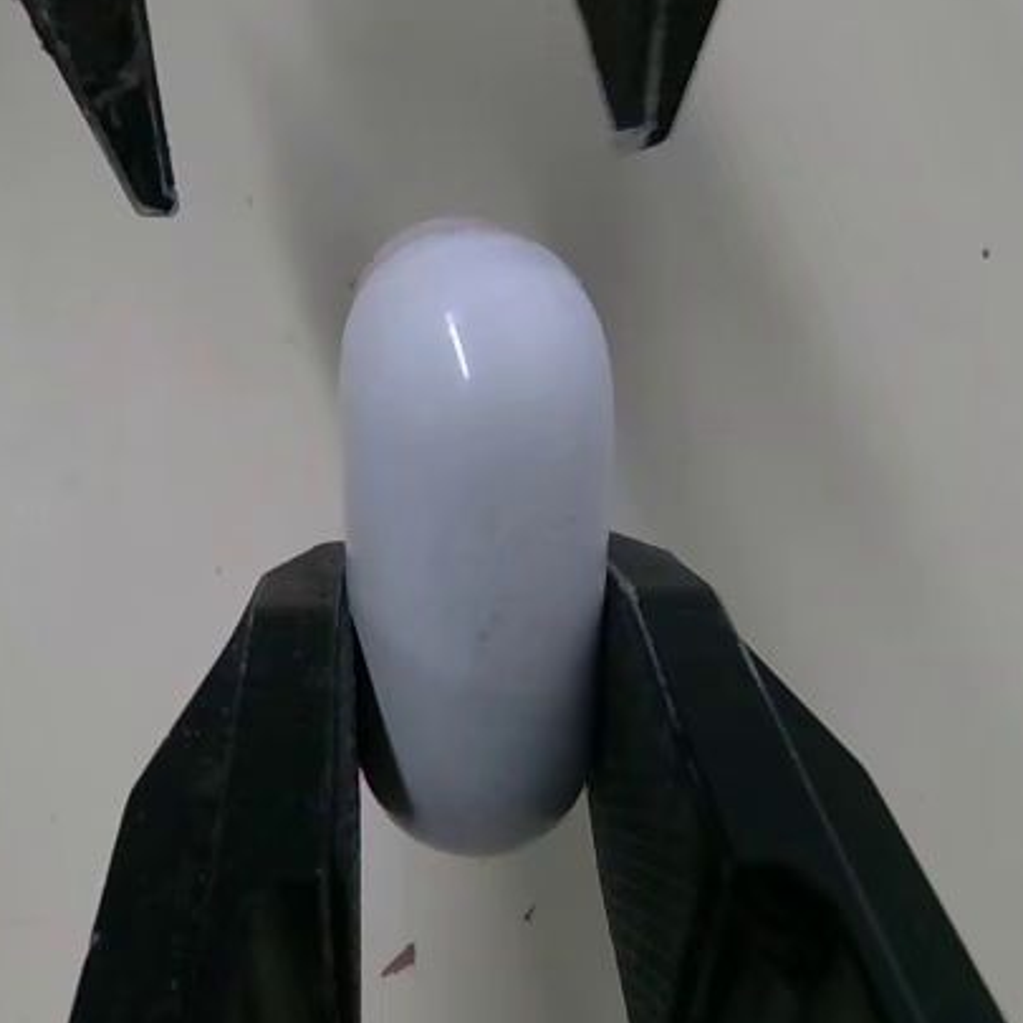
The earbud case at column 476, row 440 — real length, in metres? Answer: around 0.050 m
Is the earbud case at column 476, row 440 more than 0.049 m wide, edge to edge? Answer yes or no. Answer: no
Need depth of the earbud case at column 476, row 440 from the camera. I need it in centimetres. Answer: I'd estimate 6.9 cm.
